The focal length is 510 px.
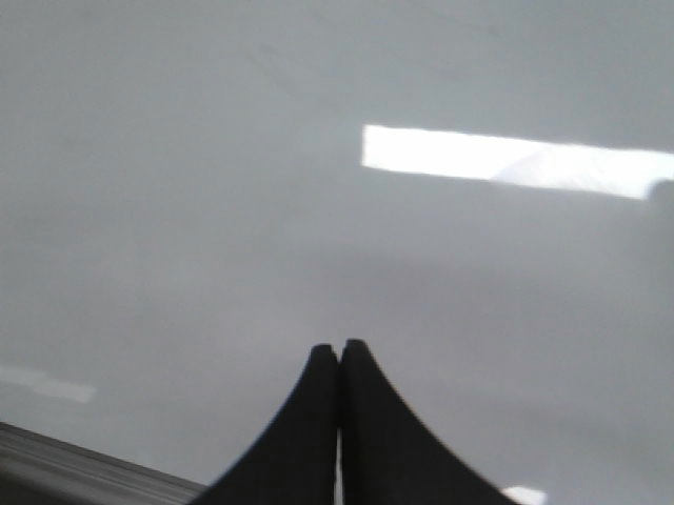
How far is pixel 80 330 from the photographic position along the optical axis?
0.755 feet

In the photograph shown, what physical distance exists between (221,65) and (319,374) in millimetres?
204

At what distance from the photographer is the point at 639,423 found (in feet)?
0.617

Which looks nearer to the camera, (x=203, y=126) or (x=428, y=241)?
(x=428, y=241)

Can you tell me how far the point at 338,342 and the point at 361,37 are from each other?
0.146 metres

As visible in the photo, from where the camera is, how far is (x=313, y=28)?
0.839ft

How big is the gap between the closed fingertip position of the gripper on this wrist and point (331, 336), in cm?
9.8

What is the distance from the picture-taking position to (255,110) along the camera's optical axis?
0.248m

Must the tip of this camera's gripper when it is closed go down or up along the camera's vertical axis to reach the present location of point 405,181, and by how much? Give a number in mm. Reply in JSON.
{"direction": "up", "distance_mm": 59}

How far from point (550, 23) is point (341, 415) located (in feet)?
0.709

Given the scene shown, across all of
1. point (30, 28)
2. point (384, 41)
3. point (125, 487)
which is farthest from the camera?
point (30, 28)

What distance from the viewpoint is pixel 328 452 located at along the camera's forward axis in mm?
73

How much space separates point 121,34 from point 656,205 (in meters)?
0.266

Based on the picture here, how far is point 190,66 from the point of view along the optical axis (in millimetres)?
260

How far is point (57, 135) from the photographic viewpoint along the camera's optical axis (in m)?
0.260

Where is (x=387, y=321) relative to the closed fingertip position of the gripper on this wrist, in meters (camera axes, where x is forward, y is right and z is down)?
(0.096, 0.018, 0.001)

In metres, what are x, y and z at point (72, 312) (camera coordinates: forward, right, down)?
(0.233, -0.120, 0.032)

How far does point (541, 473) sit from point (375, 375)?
0.126m

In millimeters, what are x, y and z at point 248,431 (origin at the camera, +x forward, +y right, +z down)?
(208, -37, 76)

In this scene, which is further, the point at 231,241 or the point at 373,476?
the point at 231,241

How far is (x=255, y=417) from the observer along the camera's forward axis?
0.209 metres

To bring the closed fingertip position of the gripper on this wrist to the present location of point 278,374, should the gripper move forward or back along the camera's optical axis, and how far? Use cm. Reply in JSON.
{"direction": "forward", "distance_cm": 9.6}

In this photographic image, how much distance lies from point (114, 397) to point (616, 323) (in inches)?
8.10

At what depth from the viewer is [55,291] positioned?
23.7cm

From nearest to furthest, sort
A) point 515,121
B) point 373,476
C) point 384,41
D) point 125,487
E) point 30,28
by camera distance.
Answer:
point 373,476, point 125,487, point 515,121, point 384,41, point 30,28

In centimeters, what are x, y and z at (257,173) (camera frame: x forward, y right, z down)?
(23.9, -3.9, -3.2)

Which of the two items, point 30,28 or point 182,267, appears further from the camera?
point 30,28
